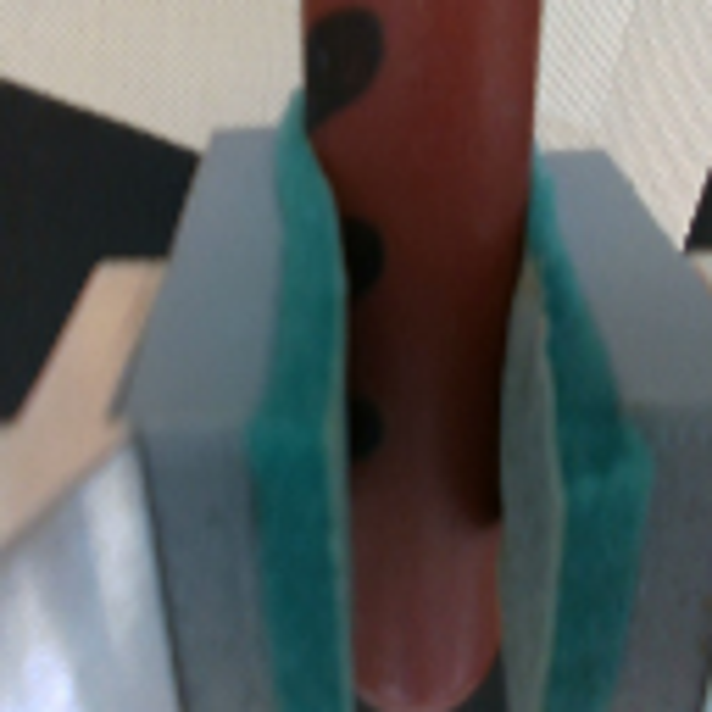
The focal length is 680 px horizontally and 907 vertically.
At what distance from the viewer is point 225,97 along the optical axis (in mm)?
231

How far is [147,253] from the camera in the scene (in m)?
0.248

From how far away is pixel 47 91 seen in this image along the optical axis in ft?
0.745

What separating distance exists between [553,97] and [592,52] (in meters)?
0.017

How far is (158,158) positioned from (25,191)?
0.047 m

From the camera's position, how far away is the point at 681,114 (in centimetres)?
24.6

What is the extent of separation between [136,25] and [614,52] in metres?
0.162

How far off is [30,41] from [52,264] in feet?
0.190

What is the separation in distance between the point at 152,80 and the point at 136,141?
0.056 ft

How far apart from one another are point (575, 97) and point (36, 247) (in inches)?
7.73

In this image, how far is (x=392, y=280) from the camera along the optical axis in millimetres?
65

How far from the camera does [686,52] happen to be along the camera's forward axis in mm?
239

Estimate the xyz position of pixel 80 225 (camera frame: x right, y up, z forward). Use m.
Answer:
(-0.098, 0.037, 0.244)

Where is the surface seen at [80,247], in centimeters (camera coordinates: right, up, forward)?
(-9.9, 3.1, 24.6)

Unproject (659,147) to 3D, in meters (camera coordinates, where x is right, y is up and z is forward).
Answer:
(0.111, 0.059, 0.250)

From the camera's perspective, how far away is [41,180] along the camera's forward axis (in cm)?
23.7

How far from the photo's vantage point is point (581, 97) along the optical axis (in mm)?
242

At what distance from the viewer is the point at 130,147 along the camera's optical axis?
0.772ft
